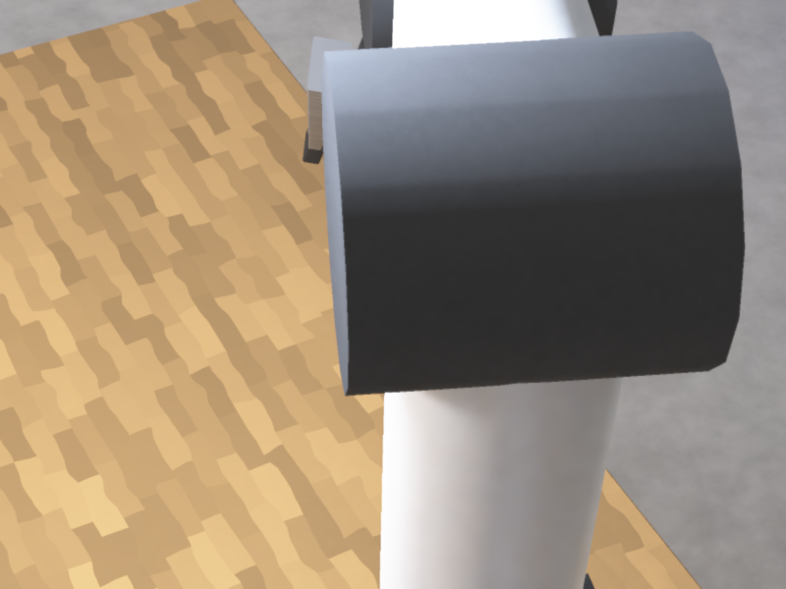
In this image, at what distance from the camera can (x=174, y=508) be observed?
3.714 ft

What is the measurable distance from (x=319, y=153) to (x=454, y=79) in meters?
0.60

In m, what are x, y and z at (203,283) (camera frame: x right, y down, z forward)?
(-0.125, -0.007, 1.279)

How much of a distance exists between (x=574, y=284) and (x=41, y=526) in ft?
2.13

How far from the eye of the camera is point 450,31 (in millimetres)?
649

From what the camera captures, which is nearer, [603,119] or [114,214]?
[603,119]

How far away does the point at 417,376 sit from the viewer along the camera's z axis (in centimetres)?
56.1

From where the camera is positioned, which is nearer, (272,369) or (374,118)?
(374,118)

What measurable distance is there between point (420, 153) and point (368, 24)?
37.6 centimetres

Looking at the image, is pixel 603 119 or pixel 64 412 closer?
pixel 603 119

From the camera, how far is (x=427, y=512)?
2.171 feet

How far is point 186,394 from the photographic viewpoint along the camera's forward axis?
1.20 m

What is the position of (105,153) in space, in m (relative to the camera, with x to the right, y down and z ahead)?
(-0.205, -0.101, 1.382)

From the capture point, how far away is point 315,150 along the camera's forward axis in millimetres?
1143

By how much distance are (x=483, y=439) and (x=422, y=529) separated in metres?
0.07

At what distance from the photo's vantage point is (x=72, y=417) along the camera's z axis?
1.19 meters

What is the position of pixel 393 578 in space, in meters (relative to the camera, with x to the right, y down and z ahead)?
(0.000, 0.106, 0.722)

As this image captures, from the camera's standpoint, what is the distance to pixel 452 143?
53.7 centimetres

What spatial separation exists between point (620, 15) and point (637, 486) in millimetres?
999

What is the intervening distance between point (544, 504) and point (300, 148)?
770 millimetres

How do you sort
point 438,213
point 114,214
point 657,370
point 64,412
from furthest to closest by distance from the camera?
point 114,214 → point 64,412 → point 657,370 → point 438,213

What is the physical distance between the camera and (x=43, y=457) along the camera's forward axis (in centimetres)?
116.2

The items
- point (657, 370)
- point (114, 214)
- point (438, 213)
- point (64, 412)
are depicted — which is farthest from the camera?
point (114, 214)
